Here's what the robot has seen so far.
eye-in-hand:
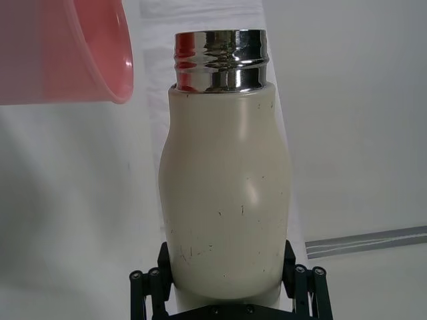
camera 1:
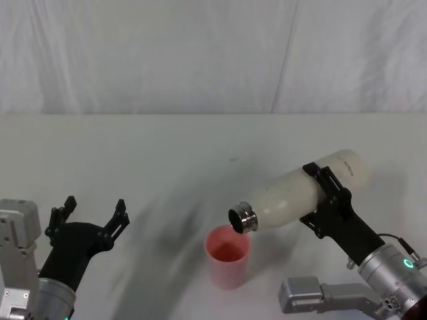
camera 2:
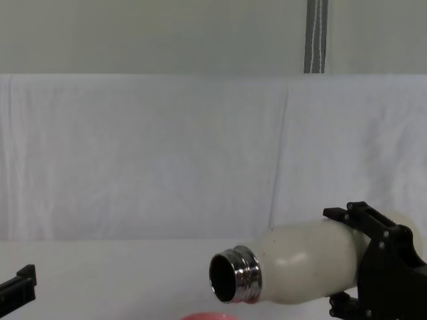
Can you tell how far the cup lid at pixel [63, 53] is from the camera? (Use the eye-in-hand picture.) Somewhere near 86 mm.
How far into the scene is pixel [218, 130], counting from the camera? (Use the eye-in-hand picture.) The camera is 110 mm from pixel [218, 130].
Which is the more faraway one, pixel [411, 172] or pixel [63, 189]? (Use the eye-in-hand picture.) Pixel [411, 172] lies farther out.
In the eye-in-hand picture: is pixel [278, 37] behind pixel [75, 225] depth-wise Yes
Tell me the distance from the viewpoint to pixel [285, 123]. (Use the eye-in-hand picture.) 834 mm.
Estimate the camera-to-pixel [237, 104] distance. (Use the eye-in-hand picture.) About 106 mm.
